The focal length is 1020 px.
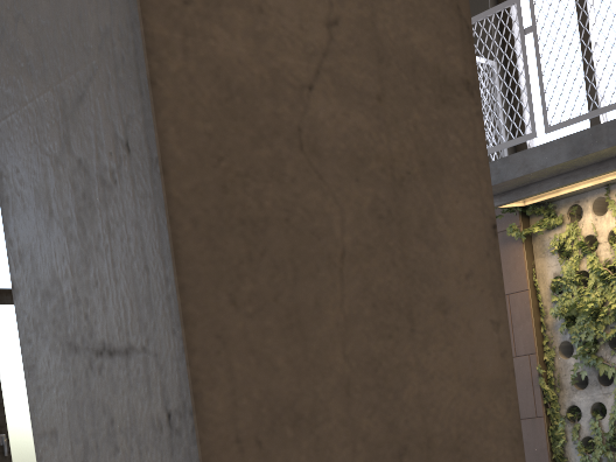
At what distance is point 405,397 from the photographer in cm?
120

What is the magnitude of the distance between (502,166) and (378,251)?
242 inches

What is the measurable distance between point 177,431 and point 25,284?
334mm

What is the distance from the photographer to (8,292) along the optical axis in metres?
8.83

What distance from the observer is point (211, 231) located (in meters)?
1.07

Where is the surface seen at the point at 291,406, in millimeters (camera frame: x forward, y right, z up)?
(1084, -19, -184)

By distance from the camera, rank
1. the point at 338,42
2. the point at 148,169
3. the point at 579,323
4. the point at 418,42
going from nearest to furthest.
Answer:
1. the point at 148,169
2. the point at 338,42
3. the point at 418,42
4. the point at 579,323

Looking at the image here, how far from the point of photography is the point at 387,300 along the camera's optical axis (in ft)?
4.00

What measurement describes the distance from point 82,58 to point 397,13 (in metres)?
0.40

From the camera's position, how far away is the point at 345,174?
1.22 metres

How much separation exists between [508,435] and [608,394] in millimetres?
6643

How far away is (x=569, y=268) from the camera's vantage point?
7.88 m

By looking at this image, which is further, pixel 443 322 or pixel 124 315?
pixel 443 322

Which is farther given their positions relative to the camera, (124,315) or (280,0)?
(280,0)

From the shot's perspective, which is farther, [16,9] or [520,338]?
[520,338]

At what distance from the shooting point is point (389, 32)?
1324 mm

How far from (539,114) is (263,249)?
7449 mm

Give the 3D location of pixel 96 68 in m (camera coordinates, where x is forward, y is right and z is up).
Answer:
(1.14, -0.21, 0.16)

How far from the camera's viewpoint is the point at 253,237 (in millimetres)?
1105

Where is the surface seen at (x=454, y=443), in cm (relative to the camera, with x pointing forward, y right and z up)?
(124, 18, -26)

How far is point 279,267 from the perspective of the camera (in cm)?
112

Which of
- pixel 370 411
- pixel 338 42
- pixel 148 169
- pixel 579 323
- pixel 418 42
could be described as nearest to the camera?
pixel 148 169

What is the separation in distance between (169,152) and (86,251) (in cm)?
17
